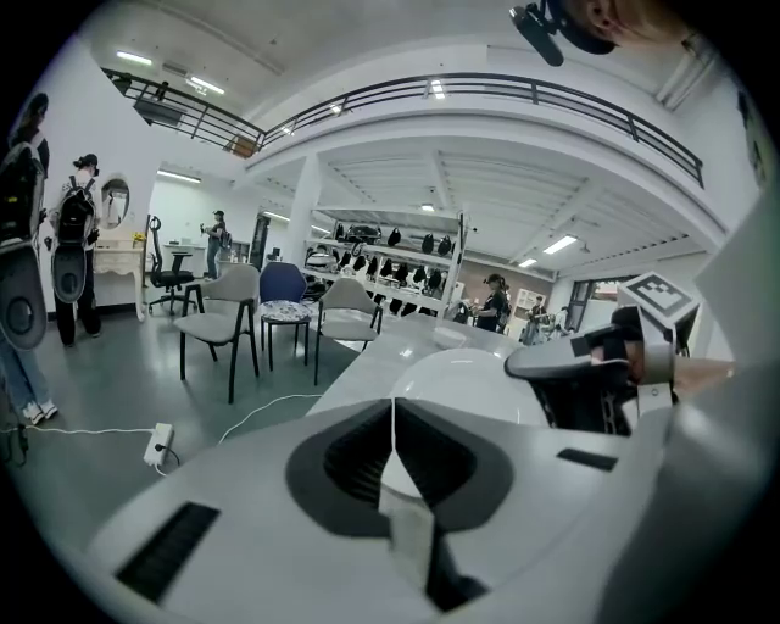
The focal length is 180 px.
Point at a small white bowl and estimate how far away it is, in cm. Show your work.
Location: (447, 339)
Edge pixels: (434, 337), (466, 337)
Apparent size = 466 - 434 = 32 px
Real size ≈ 10.1 cm
Distance = focal length × real size / apparent size = 180 × 10.1 / 32 = 56.8 cm
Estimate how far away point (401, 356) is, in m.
0.442
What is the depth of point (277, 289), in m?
1.492
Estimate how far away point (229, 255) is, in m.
3.666
